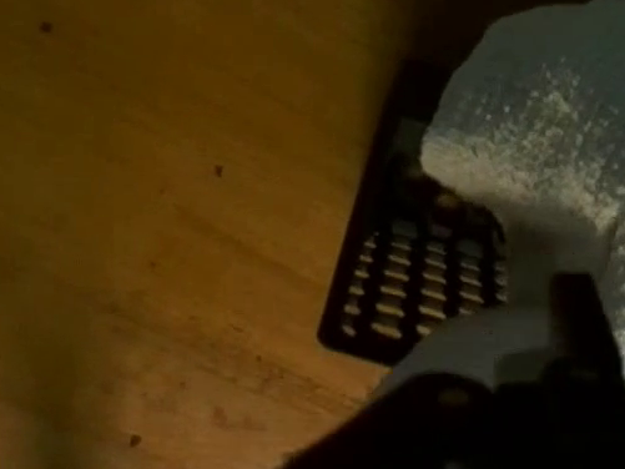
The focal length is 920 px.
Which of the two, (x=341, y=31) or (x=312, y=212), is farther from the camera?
(x=312, y=212)

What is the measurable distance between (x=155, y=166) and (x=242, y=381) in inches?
4.31

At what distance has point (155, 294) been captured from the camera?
440mm

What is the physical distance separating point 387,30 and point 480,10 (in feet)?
0.133

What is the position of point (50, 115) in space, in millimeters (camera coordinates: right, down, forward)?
(-112, -52, 422)

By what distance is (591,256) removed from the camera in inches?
9.22

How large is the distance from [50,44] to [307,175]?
0.399 feet

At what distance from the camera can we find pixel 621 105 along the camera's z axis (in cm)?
23.3

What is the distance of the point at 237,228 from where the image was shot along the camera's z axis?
424 millimetres

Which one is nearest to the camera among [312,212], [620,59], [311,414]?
[620,59]

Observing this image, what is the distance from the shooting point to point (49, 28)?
41.0 cm

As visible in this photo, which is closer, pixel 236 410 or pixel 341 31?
pixel 341 31

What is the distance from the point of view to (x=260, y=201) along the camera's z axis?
0.419m

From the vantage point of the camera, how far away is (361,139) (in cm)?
40.3

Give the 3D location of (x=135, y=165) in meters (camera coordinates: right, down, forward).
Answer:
(-0.077, -0.031, 0.423)

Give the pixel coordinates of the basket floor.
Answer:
[416,285]

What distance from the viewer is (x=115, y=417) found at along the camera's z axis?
0.463 m

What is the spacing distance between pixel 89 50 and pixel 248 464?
0.684 feet
